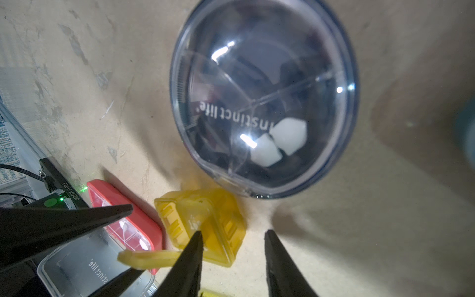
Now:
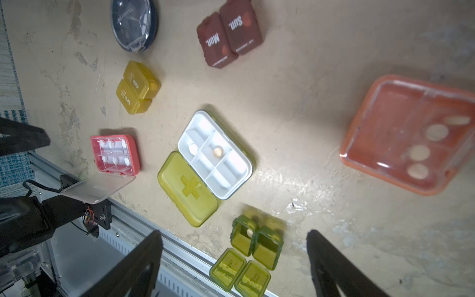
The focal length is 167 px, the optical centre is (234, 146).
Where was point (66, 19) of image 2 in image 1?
out of view
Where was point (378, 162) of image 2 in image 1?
out of view
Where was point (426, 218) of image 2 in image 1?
out of view
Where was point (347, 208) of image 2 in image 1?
out of view
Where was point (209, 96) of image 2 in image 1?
out of view
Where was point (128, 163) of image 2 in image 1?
[144, 249]
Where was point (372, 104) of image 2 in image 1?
out of view
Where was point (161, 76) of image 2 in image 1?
[253, 219]
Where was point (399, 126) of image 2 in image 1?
out of view
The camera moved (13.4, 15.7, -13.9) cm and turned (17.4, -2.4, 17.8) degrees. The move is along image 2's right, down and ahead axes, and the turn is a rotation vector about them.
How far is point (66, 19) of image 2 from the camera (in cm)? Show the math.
Match in image 1: out of view, so can't triangulate
Estimated depth ≈ 29.3 cm
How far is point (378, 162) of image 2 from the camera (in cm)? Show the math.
Match in image 1: out of view, so can't triangulate
Estimated depth ≈ 14.0 cm
